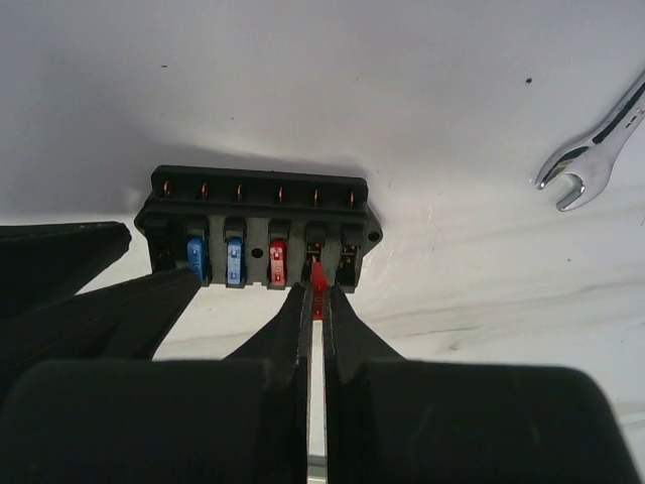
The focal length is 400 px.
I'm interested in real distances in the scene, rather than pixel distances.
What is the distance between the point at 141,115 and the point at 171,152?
0.73 inches

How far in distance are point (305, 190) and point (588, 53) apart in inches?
4.99

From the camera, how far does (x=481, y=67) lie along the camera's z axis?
15.9 cm

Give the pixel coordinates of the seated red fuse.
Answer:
(277, 260)

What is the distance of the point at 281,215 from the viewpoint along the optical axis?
16.1 centimetres

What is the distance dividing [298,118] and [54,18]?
9.5cm

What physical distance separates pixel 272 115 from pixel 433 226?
3.70 inches

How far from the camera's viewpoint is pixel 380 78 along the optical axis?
6.27 inches

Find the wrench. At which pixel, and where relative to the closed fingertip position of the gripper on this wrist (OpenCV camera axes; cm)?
(595, 141), offset (12.6, -6.4, 2.6)

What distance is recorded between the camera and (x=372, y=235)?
0.181 m

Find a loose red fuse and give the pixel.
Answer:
(316, 287)

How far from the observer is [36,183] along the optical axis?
175 millimetres

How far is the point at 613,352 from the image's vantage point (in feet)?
0.829

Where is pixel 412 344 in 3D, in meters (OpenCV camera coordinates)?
(0.053, 0.060, 0.240)

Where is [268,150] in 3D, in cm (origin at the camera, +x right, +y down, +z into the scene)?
(-2.5, -4.1, 17.3)

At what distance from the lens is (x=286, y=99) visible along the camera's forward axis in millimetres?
162

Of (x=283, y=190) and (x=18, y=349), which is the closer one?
(x=18, y=349)

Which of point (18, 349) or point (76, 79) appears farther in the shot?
point (76, 79)

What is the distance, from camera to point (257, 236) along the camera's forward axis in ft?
0.533

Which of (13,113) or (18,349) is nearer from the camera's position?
(18,349)
